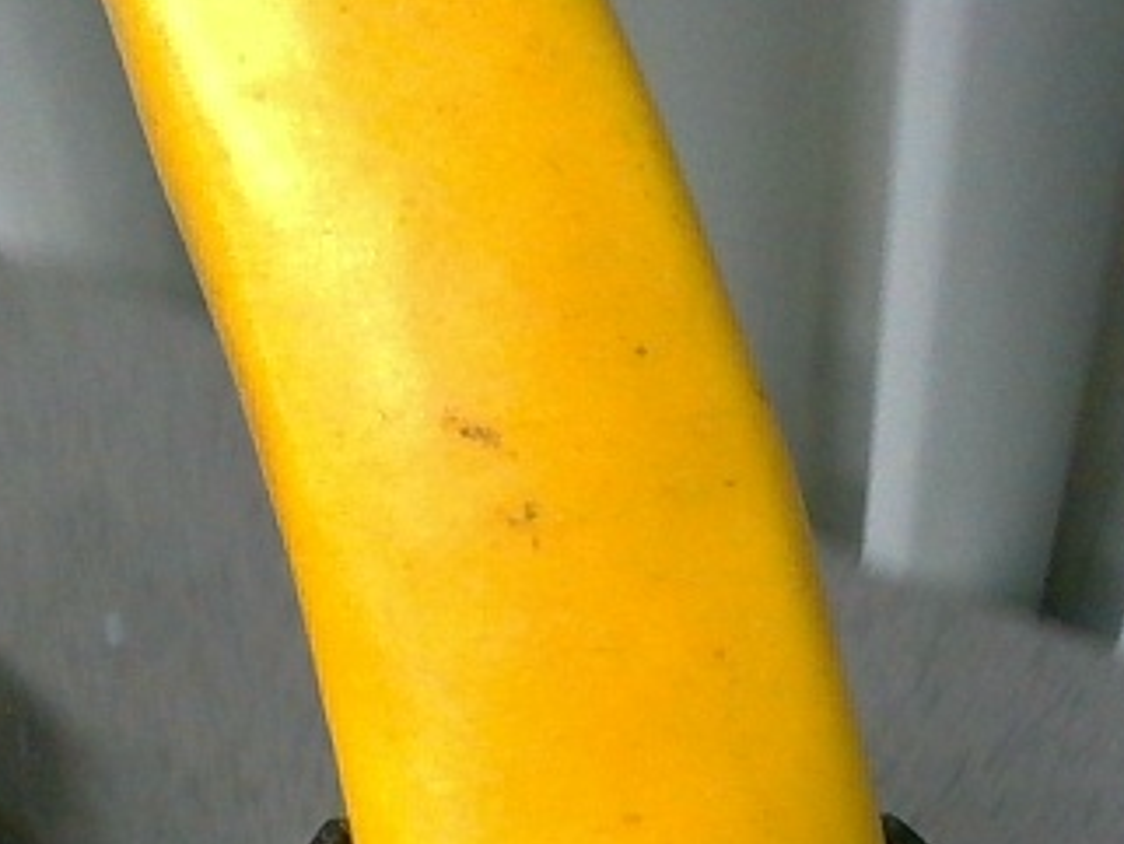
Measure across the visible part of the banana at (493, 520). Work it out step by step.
True size ≈ 3.0 cm
Edge pixels: (291, 563), (784, 459)
Apparent size = √((784 - 291)² + (563 - 459)²) = 504 px
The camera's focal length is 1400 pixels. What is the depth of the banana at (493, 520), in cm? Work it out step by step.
Distance from the camera = focal length · true size / apparent size = 1400 · 3.0 / 504 = 8.3 cm
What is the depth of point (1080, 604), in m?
0.380
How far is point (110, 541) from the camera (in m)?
0.472
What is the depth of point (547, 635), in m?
0.075
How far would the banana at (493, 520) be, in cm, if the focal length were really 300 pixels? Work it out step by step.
Distance from the camera = focal length · true size / apparent size = 300 · 3.0 / 504 = 1.8 cm
